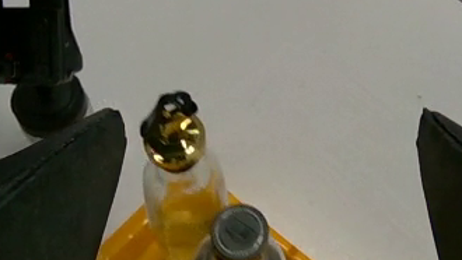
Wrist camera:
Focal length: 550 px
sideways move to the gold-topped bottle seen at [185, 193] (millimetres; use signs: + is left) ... 61
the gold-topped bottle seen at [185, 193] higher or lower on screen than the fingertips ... lower
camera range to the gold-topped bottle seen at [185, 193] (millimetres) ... 341
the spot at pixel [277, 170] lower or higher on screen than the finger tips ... lower
